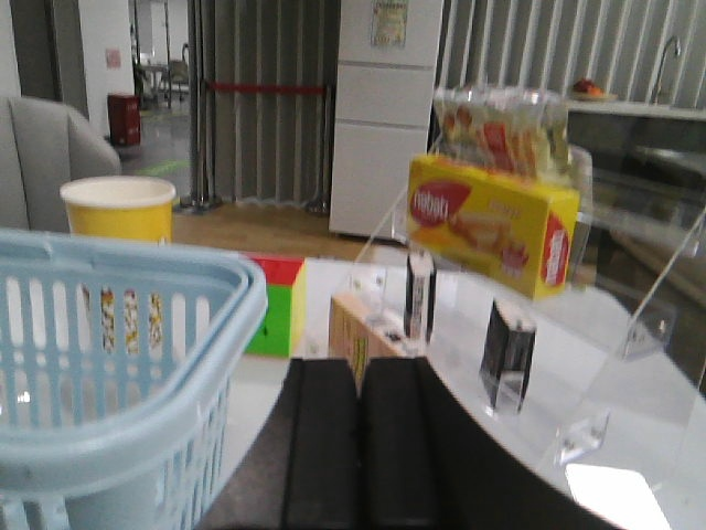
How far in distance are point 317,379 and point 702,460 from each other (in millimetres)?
561

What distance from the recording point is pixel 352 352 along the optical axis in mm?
579

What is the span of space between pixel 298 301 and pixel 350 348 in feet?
0.345

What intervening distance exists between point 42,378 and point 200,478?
0.182m

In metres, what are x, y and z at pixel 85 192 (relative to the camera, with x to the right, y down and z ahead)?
(-0.294, -0.066, 0.609)

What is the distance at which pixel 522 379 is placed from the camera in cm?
43.6

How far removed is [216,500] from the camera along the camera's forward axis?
71 millimetres

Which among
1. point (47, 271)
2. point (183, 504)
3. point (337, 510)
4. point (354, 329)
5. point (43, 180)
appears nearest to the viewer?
point (337, 510)

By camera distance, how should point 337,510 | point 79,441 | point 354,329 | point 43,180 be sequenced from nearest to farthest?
point 337,510, point 79,441, point 354,329, point 43,180

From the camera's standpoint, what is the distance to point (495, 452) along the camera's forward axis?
0.262 feet

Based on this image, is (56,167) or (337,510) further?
(56,167)

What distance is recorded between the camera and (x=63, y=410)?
456mm

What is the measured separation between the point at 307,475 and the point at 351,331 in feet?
1.649

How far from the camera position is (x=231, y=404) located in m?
0.556

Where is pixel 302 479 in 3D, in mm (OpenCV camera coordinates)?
(-6, 32, 76)

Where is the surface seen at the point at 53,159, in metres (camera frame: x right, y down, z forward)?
(-0.881, -0.276, 1.632)

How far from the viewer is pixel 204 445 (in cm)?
35.5

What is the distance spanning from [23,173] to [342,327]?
1426 millimetres

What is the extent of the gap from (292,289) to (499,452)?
548 mm

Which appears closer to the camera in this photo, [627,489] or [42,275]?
[42,275]

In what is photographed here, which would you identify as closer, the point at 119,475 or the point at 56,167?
the point at 119,475

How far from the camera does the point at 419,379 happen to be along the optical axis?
0.343ft

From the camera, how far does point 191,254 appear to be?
0.414m
